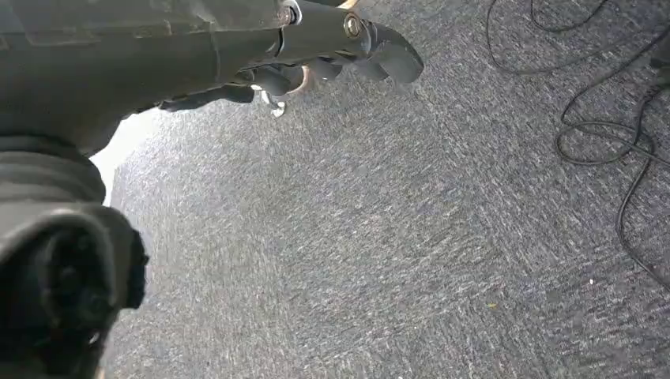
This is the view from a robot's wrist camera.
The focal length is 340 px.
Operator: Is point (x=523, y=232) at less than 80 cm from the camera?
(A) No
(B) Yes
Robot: (B) Yes
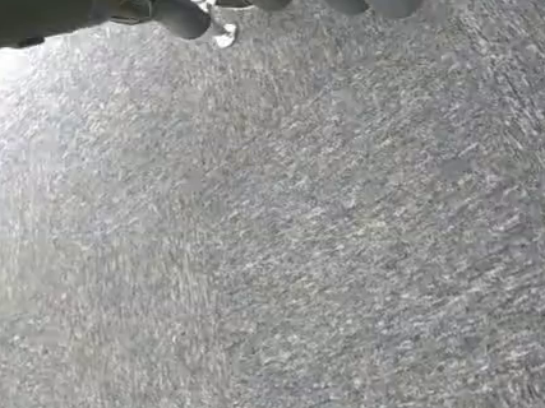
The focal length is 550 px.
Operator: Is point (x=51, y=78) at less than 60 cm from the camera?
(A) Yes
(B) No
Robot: (B) No
